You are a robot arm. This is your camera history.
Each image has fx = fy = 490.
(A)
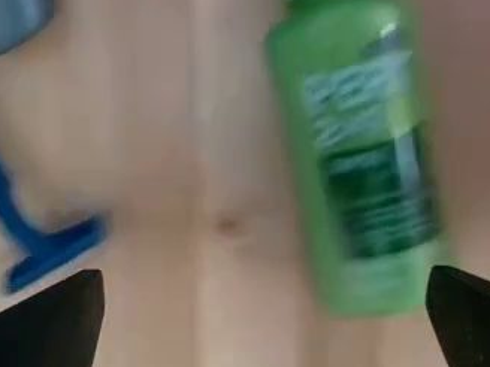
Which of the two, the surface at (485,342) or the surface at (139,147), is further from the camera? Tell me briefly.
The surface at (139,147), I'd say.
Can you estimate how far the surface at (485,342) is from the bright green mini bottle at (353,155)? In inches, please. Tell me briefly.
Looks like 2.0 inches.
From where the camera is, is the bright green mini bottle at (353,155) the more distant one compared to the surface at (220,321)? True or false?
False
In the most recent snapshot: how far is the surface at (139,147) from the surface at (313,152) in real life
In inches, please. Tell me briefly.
Best guess: 2.3 inches.
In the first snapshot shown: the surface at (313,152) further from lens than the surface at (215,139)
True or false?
False
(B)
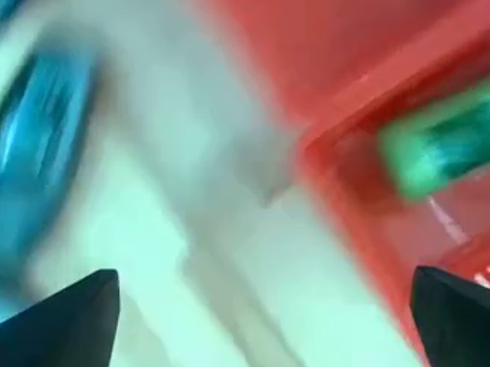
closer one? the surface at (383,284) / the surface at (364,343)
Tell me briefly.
the surface at (383,284)
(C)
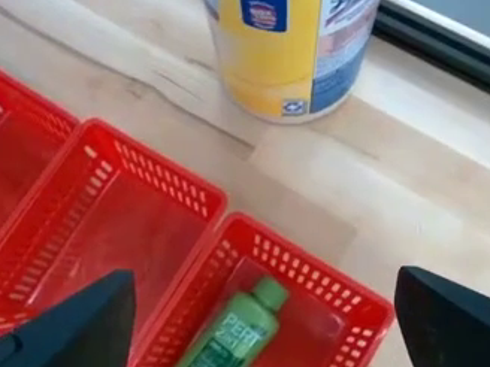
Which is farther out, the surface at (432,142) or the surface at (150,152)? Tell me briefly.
It would be the surface at (432,142).
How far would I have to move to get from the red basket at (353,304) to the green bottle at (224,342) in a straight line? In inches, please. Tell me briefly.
roughly 3.3 inches
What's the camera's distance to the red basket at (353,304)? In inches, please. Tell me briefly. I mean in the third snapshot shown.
It's roughly 11.9 inches from the lens.
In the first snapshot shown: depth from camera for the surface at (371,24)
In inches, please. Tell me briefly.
Looks like 4.5 inches.
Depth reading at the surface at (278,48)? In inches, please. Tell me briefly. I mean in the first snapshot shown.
The depth is 4.7 inches.
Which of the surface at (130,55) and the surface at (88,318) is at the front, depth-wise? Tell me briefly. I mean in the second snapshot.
The surface at (88,318) is closest.
